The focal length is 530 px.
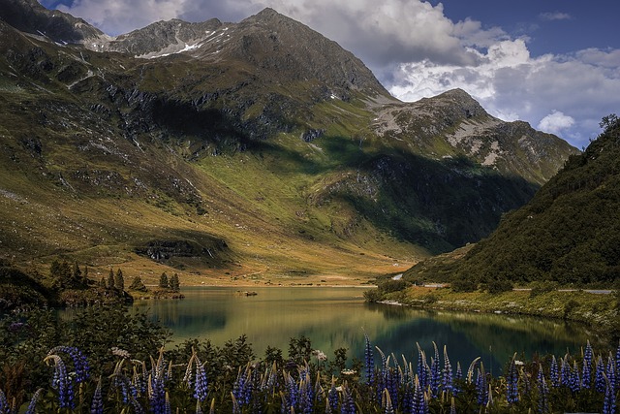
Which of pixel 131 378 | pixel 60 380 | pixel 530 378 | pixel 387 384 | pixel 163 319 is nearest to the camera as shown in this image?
pixel 60 380

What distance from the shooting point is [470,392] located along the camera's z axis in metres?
14.6

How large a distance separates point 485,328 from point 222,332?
127 feet

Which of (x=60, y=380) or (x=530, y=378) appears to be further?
(x=530, y=378)

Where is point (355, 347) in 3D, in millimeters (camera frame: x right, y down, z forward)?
(5011, 15625, 59469)

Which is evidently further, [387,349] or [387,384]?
[387,349]

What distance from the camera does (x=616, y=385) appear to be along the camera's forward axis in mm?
17062

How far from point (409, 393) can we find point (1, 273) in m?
75.7

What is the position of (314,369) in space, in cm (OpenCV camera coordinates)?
(20, 755, 2480)

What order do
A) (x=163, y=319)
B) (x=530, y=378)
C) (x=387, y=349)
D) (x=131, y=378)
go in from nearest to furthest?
1. (x=131, y=378)
2. (x=530, y=378)
3. (x=387, y=349)
4. (x=163, y=319)

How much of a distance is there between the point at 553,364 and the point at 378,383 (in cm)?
690

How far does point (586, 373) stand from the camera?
61.0ft

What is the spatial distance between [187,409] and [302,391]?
2926 millimetres

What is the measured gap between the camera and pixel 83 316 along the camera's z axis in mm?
25391

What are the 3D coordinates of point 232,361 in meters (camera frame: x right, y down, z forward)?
(-3.42, 6.75, 23.44)

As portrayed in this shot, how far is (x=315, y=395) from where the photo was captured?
13.0 metres

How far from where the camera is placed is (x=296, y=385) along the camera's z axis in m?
13.7

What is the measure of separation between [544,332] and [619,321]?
50.8 feet

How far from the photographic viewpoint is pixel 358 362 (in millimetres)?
23531

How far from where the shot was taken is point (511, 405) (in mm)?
15492

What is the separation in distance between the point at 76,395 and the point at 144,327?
12.7 meters

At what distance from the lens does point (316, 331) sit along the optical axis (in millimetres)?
70562

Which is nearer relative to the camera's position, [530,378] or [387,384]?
[387,384]
